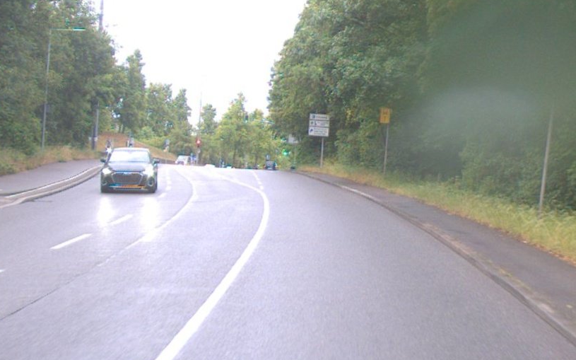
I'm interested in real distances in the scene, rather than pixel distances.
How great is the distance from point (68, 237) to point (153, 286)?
7271mm

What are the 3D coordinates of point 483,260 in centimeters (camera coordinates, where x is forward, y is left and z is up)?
(1544, -268, -105)

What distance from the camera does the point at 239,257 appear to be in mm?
16815

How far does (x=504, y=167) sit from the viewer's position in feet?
102

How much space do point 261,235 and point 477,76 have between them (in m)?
8.55

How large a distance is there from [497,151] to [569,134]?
28.9ft

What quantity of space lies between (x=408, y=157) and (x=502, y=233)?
30.6m

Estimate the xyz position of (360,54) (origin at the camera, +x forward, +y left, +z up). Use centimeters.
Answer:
(4956, -314, 519)

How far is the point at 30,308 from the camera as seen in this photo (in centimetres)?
1124

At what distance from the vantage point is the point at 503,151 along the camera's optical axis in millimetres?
29949

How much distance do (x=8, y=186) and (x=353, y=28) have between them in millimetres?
18005

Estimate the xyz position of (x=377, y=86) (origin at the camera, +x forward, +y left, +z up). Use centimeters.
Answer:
(4790, -379, 375)

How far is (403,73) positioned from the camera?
4671 centimetres

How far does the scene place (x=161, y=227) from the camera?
22.8 meters

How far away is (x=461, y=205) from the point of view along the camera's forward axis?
27520 mm

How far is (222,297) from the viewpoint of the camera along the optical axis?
12172 mm

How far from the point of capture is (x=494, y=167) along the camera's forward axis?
32195 mm
